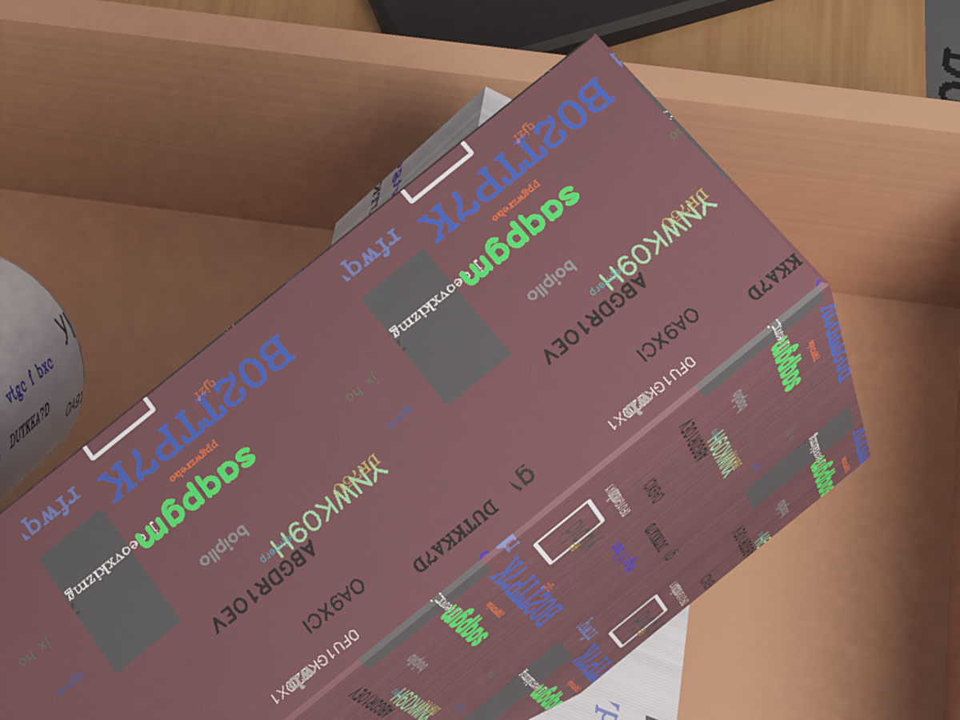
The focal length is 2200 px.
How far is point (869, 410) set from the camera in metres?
0.55

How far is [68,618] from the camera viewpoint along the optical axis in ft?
1.17

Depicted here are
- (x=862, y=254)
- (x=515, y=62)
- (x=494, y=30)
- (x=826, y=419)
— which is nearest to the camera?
(x=826, y=419)

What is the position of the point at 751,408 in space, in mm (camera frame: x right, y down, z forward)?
(45, 8, 368)

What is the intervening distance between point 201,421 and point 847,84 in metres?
0.29

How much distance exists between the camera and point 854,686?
51.1cm

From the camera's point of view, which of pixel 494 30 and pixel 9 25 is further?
pixel 494 30

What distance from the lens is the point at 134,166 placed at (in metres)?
0.56

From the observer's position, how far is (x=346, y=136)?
1.772 ft

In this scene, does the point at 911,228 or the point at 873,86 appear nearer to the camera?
the point at 911,228

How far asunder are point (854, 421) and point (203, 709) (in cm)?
13.6

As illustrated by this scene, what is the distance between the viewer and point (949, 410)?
1.801 ft

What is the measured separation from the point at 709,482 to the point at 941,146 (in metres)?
0.16

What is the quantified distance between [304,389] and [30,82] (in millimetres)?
210

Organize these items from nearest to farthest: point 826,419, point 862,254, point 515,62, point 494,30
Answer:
1. point 826,419
2. point 515,62
3. point 862,254
4. point 494,30

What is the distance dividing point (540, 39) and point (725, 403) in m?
0.26

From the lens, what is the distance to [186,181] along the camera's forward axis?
1.861 ft

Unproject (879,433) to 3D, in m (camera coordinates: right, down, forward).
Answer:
(0.099, 0.018, 0.546)

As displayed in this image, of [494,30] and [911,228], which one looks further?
[494,30]

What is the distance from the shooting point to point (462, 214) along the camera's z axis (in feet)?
1.20

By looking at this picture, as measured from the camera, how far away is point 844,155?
51.7 cm

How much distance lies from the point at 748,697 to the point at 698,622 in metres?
0.02

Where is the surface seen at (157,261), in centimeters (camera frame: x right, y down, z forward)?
(-8.4, -2.6, 57.2)
